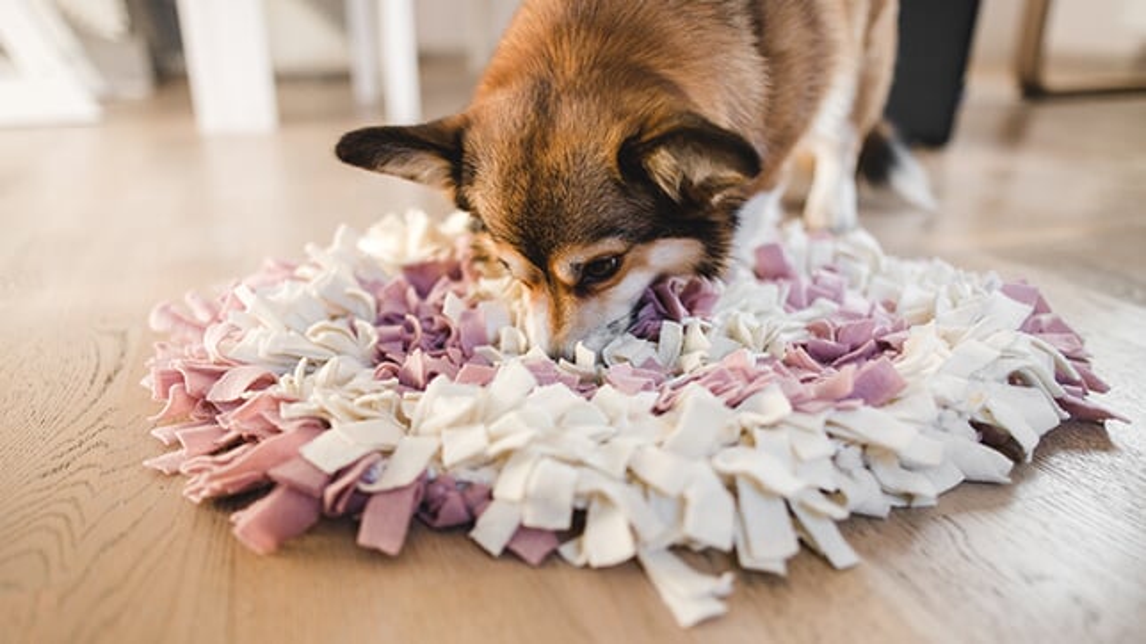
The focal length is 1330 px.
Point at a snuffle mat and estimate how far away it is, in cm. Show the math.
Location: (621, 418)
Edges: (166, 404), (1098, 404)
Apparent size = 1098 − 166 = 932 px
Physical size ≈ 48.0 cm
Depth = focal length × physical size ÷ apparent size = 1330 × 48.0 ÷ 932 = 68.5 cm
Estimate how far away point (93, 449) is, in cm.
70.8
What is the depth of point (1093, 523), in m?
0.64
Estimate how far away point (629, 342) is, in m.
0.77
